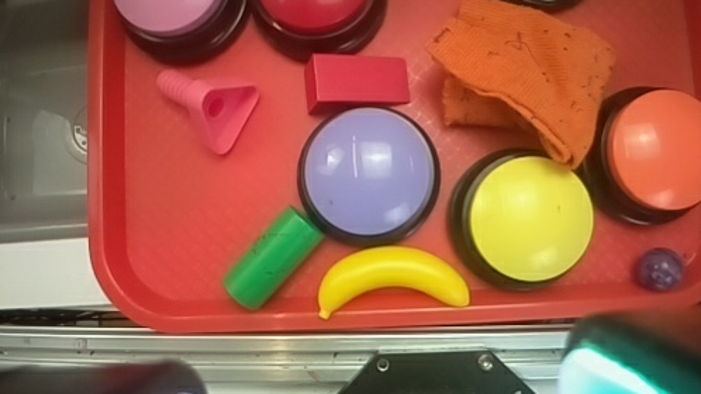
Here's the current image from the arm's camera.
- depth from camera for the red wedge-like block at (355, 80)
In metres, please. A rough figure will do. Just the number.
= 0.28
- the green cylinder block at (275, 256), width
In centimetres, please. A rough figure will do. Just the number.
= 3
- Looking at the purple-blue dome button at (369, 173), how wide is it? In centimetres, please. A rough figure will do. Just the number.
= 8
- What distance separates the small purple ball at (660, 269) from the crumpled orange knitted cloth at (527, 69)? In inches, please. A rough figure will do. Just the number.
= 6
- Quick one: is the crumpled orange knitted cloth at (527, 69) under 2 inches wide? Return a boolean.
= False
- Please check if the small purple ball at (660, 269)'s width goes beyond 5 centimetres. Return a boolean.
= False
